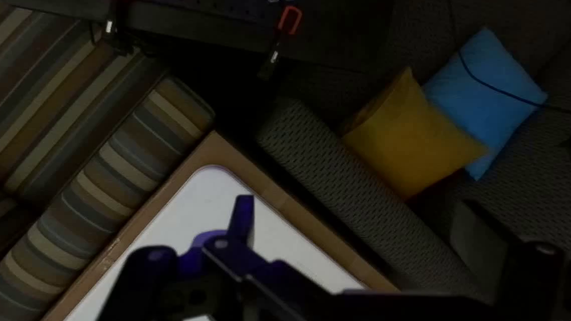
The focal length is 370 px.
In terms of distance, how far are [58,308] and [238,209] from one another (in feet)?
2.42

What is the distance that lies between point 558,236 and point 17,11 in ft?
4.04

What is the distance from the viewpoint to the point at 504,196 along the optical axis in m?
0.86

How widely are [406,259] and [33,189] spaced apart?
0.86 m

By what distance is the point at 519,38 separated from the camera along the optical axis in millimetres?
940

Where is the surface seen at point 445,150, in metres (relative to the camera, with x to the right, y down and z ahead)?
(0.372, -0.022, 0.850)

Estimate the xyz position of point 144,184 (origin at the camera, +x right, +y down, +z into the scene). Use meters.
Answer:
(-0.272, 0.046, 0.710)

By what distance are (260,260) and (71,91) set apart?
2.879 feet

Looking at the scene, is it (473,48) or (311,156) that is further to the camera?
(473,48)

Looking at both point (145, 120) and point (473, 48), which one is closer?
point (145, 120)

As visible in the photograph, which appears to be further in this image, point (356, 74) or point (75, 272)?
point (356, 74)

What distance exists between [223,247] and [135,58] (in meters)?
0.83

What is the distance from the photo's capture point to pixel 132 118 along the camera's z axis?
704 mm

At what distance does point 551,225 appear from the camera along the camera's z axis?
78.3 centimetres

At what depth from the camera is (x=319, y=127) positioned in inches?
30.03

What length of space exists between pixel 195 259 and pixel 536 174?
95.0 cm

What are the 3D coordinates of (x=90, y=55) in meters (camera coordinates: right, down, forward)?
(-0.429, -0.231, 0.820)

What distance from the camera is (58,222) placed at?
68.8 cm

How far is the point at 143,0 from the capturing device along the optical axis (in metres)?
0.58

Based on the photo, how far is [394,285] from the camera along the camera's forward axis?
2.730ft

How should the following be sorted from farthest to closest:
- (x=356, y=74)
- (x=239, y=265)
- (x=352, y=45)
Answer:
(x=356, y=74) > (x=352, y=45) > (x=239, y=265)

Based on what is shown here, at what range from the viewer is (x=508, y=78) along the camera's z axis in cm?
87.0

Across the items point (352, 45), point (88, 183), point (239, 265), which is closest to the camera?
point (239, 265)
